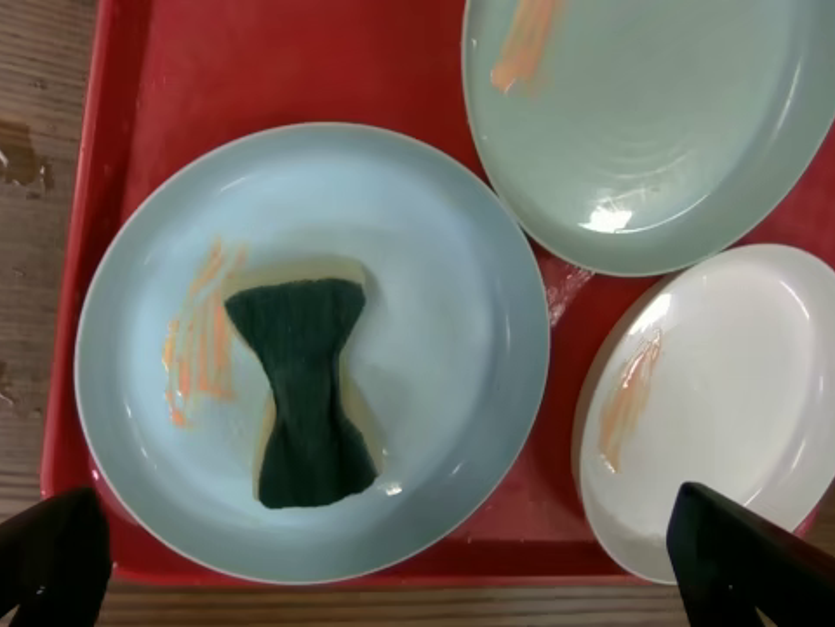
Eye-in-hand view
To centre the red tray located at column 216, row 70 by trimming the frame, which side should I trim, left or right?
Answer:
right
Suppose someone pokes the red tray located at column 216, row 70 so it slides left in the picture; does it go away from the centre or toward the centre of the frame?
Answer:
away from the centre
